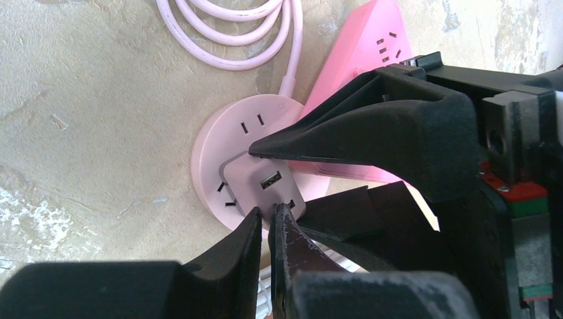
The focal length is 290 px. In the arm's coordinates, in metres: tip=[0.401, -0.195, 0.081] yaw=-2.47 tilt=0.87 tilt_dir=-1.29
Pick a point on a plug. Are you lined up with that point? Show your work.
Plug: pixel (257, 177)
Spot straight below the gripper: (233, 188)
Error right in the picture ≈ -0.008 m (measured in the arm's xy plane; from this camera angle, the point appears right of the landing spot)
Error up in the picture ≈ 0.016 m
Picture right, in the arm's axes = (cos(yaw), sin(yaw)) = (cos(-2.47), sin(-2.47)) = (-0.783, -0.622)
Picture up, in the arm's axes = (-sin(yaw), cos(yaw)) = (0.622, -0.783)
Move = error right * picture right + error up * picture up = -0.008 * (-0.783, -0.622) + 0.016 * (0.622, -0.783) = (0.016, -0.008) m
New position = tip + move = (0.401, -0.195) + (0.016, -0.008) = (0.417, -0.203) m
Distance to move = sqrt(0.016^2 + (-0.008)^2) = 0.018 m
Lined up (within 0.02 m)? 0.018 < 0.02, so yes
